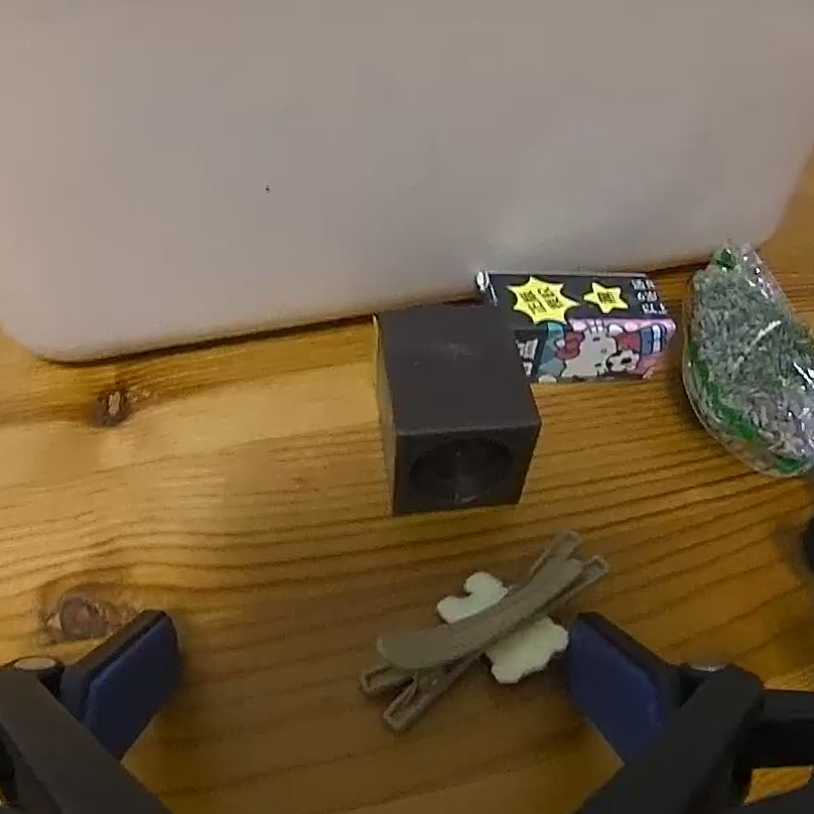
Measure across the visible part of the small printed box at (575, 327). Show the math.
Real size ≈ 3.0 cm
Opposite edges: (575, 380), (576, 274)
Size in pixels = √((576 - 575)² + (380 - 274)²) = 106 px
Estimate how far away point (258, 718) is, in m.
0.151
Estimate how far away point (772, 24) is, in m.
0.153
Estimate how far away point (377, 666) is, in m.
0.156
